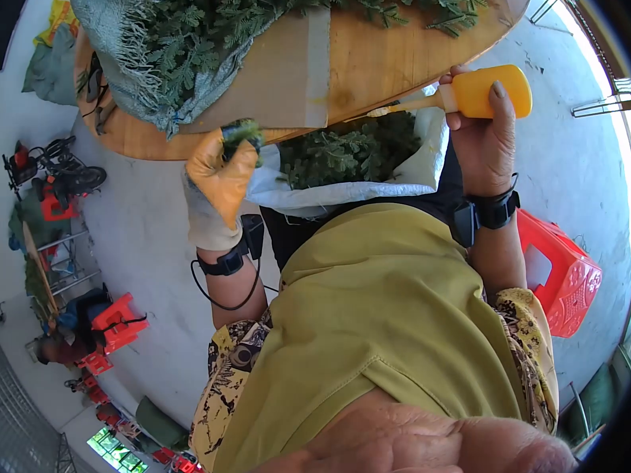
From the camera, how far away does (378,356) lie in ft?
0.62

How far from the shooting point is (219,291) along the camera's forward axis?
0.33 m

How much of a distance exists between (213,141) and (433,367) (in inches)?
12.01

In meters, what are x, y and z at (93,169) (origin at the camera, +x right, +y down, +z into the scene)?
(-2.021, -0.620, 1.500)

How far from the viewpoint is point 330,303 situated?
0.26m

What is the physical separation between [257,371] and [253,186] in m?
0.35

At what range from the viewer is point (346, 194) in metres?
0.44

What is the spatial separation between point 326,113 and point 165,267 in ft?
6.05

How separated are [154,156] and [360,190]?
39.0cm

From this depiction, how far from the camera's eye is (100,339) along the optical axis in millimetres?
1545

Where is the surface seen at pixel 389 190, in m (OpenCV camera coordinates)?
(0.132, -0.080, 0.416)

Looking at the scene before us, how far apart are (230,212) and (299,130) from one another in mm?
137

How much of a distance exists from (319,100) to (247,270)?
258mm

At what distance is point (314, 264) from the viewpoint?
0.33 m

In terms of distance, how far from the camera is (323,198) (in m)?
0.45

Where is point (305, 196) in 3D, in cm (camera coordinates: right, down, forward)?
(-1.9, -7.5, 46.2)

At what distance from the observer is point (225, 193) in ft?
0.80

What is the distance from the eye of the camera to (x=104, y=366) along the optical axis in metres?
3.09
